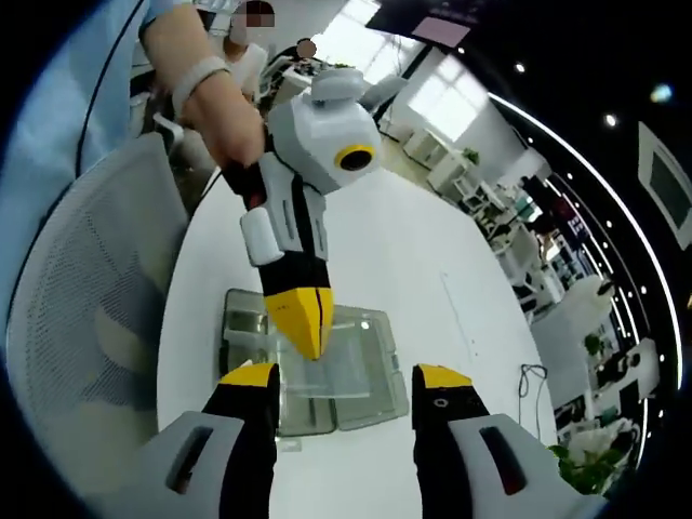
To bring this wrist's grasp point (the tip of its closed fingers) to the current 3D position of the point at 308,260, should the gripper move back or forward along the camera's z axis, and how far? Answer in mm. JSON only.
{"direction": "forward", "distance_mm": 34}

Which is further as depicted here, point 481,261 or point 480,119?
point 480,119

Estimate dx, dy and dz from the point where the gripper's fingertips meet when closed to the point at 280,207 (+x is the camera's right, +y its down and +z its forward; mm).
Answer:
(-44, -97, 7)

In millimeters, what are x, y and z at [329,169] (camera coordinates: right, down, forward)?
(-12, -68, 153)

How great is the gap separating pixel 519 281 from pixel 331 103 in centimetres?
221.1

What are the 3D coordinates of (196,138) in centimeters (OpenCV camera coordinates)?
(-65.6, -54.9, 72.6)

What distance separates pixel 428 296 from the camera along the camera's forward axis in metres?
0.49

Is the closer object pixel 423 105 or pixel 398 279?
pixel 398 279

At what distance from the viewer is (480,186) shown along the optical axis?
115.27 inches

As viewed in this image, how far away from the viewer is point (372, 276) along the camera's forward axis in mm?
438

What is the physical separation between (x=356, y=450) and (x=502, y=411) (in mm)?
427

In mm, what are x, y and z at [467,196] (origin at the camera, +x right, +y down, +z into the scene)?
(1830, -1039, 3017)

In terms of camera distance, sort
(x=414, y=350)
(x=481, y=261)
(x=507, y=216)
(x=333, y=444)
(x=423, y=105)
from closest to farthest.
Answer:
(x=333, y=444) < (x=414, y=350) < (x=481, y=261) < (x=507, y=216) < (x=423, y=105)

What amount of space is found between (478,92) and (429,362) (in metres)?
5.72

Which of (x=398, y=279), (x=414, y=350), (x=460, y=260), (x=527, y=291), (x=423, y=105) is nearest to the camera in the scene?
(x=414, y=350)

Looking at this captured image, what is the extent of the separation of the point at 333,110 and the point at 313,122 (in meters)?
0.02

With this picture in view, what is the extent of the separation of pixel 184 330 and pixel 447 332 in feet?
1.58

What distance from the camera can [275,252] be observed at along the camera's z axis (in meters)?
0.13

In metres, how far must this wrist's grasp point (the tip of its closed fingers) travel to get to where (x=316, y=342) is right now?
0.03

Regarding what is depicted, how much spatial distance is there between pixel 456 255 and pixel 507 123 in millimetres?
5733

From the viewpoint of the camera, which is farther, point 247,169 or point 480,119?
point 480,119

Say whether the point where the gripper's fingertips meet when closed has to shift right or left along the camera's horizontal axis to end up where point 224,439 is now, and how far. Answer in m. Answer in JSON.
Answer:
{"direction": "left", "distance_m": 0.040}

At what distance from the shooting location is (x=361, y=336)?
0.31 meters

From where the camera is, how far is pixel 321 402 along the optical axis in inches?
8.95

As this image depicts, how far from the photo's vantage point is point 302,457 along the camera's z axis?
7.61 inches

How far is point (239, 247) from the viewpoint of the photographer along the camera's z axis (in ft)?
1.07

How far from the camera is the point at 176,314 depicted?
221 mm
